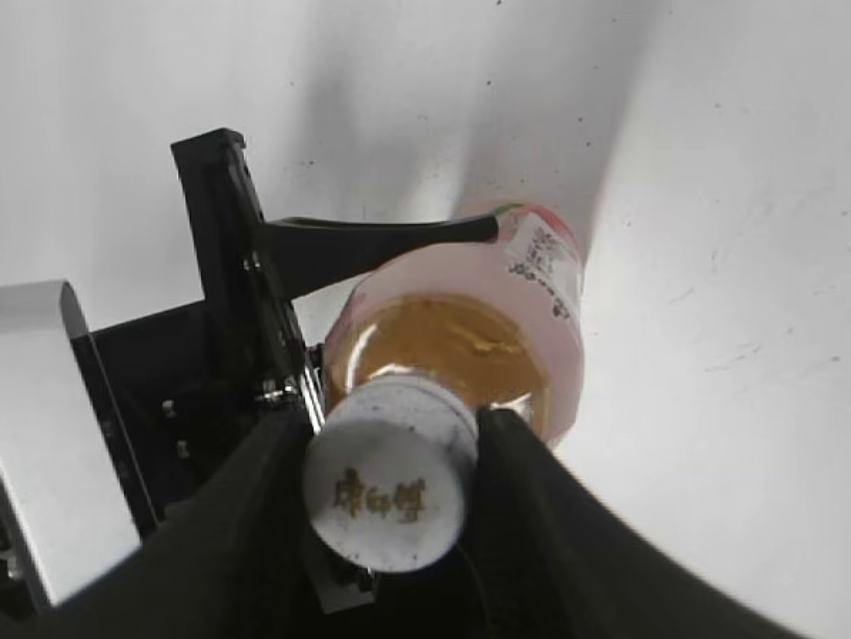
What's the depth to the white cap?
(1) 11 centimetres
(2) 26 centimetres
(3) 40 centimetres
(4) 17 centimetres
(1) 11 centimetres
